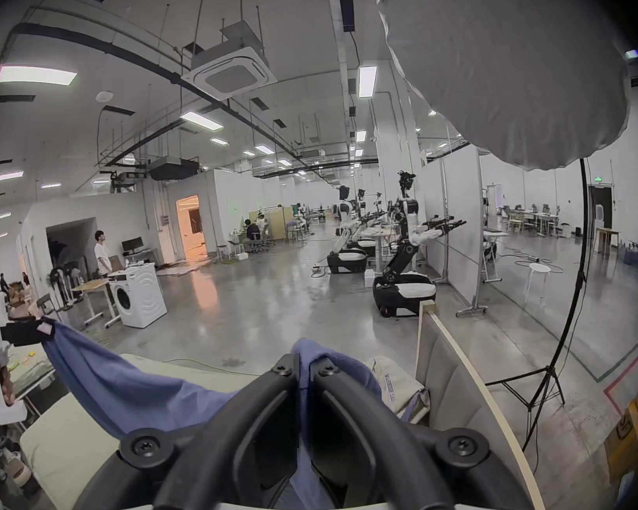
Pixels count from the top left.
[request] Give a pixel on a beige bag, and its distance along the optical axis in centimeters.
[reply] <390, 388>, 73 centimetres
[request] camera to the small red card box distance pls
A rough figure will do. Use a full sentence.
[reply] No small red card box in view, so I can't say.
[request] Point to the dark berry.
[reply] I can't tell, because I don't see any dark berry.
